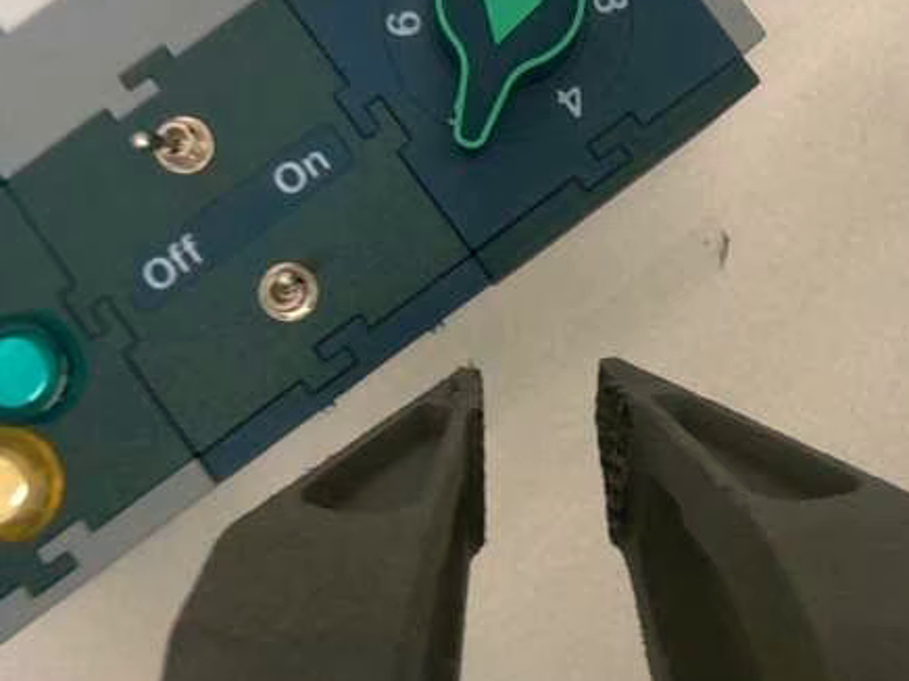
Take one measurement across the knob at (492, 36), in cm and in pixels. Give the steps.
Actual size ~ 3.6 cm
Edges: (445, 36), (576, 36)
Size in pixels = 576 - 445 = 131 px
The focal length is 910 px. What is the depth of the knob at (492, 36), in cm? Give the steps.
Distance = focal length * actual size / size in pixels = 910 * 3.6 / 131 = 25.0 cm
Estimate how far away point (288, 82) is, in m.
0.27
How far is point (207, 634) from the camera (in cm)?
7.0
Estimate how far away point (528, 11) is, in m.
0.25
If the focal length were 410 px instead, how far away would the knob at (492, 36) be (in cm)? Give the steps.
Distance = focal length * actual size / size in pixels = 410 * 3.6 / 131 = 11.3 cm
